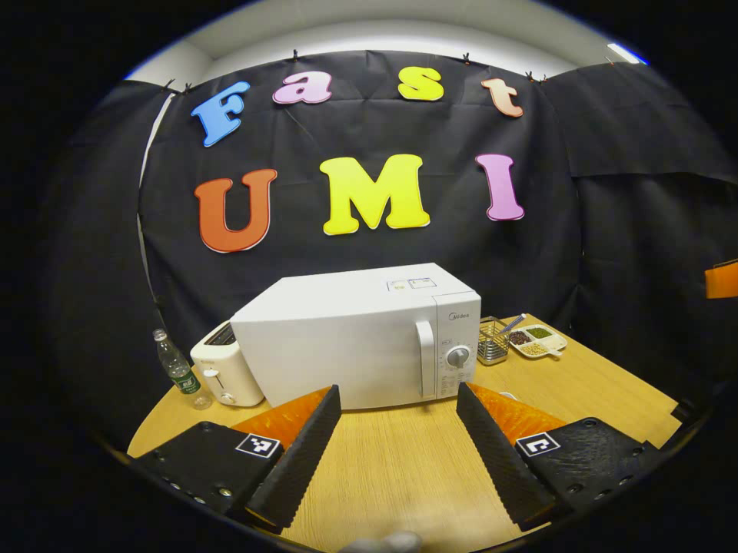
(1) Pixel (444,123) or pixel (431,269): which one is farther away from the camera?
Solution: pixel (444,123)
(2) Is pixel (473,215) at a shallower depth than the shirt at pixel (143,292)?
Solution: not found
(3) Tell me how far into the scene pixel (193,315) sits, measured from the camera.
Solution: 0.72 m
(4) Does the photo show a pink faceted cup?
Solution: no
